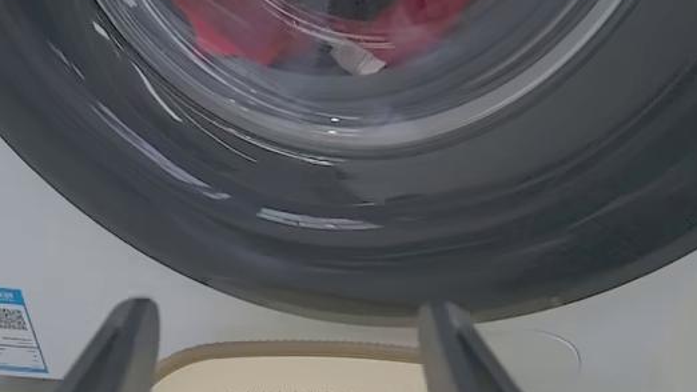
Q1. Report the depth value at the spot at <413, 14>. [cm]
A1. 43.4 centimeters

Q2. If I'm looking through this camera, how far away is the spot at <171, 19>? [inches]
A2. 16.1 inches

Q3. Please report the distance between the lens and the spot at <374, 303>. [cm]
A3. 37.3 centimeters

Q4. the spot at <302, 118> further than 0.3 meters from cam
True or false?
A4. true

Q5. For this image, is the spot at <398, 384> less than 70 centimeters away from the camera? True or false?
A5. true

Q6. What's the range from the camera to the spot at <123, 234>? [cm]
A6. 39.8 centimeters

